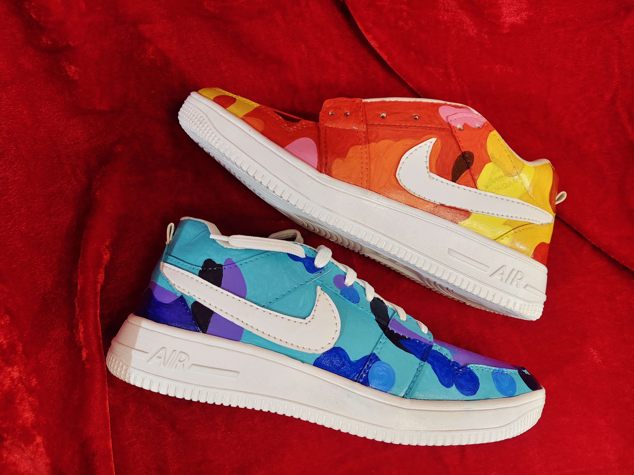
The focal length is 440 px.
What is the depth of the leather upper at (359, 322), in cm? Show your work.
Edge pixels: (154, 266), (539, 384)
Actual size parallel to the image plane ≈ 26.5 cm
Apparent size = √((539 - 154)² + (384 - 266)²) = 403 px
Depth = focal length × actual size / apparent size = 440 × 26.5 / 403 = 28.9 cm
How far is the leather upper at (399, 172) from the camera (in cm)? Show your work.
Edge pixels: (199, 90), (551, 235)
Actual size parallel to the image plane ≈ 26.9 cm
Apparent size = √((551 - 199)² + (235 - 90)²) = 381 px
Depth = focal length × actual size / apparent size = 440 × 26.9 / 381 = 31.1 cm
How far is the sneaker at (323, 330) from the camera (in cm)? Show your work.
Edge pixels: (127, 318), (544, 406)
Actual size parallel to the image plane ≈ 28.1 cm
Apparent size = √((544 - 127)² + (406 - 318)²) = 426 px
Depth = focal length × actual size / apparent size = 440 × 28.1 / 426 = 29.0 cm
